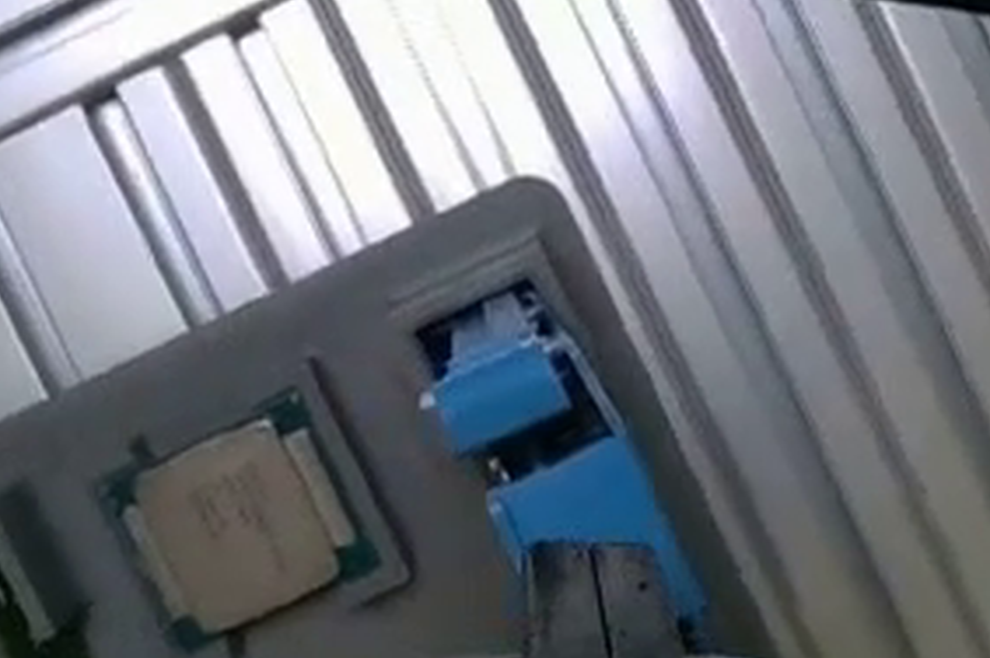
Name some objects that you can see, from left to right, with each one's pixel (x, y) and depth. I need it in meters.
blue plastic part: [488, 397]; 0.173 m
blue plastic part: [603, 491]; 0.177 m

